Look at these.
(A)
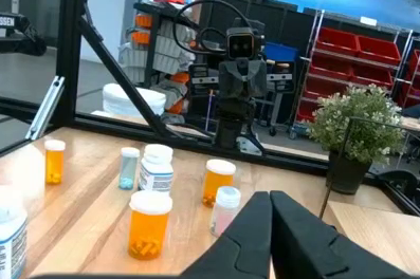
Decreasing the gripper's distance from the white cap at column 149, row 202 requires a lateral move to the left.
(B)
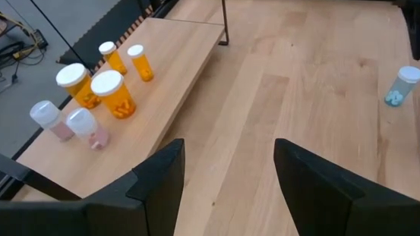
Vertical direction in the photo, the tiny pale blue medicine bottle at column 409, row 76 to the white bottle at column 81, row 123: down.
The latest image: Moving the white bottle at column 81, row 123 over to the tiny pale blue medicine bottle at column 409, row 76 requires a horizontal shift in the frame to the right.
